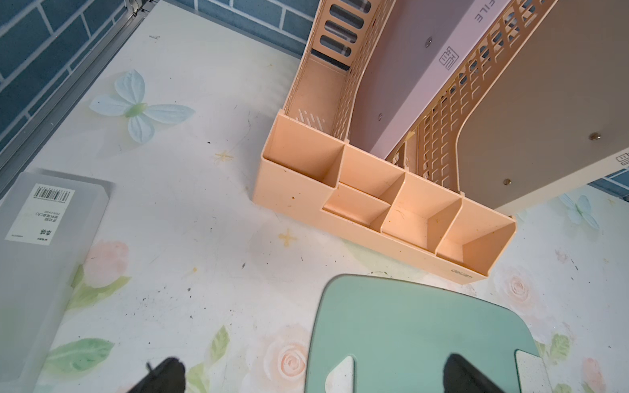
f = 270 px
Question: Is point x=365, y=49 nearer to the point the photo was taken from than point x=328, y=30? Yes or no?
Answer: yes

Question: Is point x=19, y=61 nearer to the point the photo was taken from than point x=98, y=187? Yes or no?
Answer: no

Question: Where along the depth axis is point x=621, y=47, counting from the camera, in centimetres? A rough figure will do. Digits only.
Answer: 28

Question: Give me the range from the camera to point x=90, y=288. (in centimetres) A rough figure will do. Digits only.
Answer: 26

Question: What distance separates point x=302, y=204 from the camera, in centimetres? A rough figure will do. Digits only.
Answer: 32

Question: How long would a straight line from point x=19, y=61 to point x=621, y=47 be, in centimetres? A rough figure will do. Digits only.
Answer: 68

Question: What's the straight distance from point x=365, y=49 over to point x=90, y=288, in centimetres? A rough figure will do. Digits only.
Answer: 44

